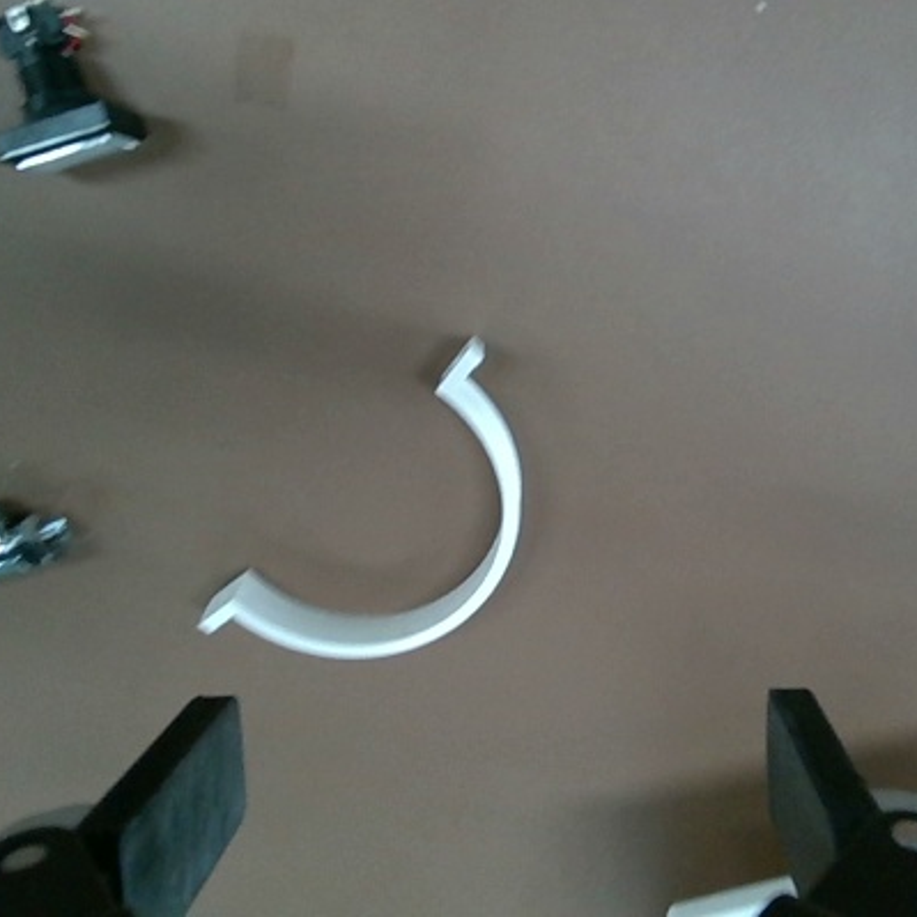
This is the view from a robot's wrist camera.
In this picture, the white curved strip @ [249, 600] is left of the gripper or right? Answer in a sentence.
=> The side of the gripper that the white curved strip @ [249, 600] is on is the left.
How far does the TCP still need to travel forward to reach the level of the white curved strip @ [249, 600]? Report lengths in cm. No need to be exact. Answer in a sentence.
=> For the fingertips to be even with the white curved strip @ [249, 600], the arm must advance 27 cm.
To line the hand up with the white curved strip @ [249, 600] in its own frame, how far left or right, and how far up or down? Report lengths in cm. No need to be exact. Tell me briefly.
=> You'd move 15 cm to the left and 7 cm down.
